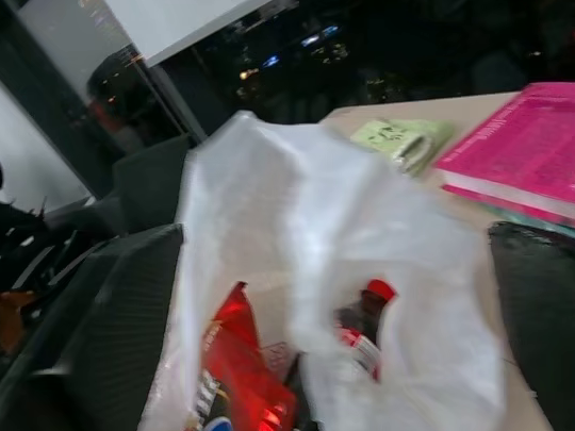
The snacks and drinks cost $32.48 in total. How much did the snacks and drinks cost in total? They cost $32.48 in total.
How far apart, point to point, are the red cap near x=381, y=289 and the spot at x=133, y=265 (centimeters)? 25.3
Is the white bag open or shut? It is open.
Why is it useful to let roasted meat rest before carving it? Resting helps the meat hold on to its juices when it is cut.
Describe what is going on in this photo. A white bag sits in front of the camera, with a shiny red packet and a dark bottle with a red cap inside it. Behind it is a light-coloured table with a bright pink book and a pale green item on it. Dark windows in the background show lights outside or reflected in the glass.
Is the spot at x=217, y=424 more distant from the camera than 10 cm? Yes.
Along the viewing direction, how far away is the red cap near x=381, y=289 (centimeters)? 30.3
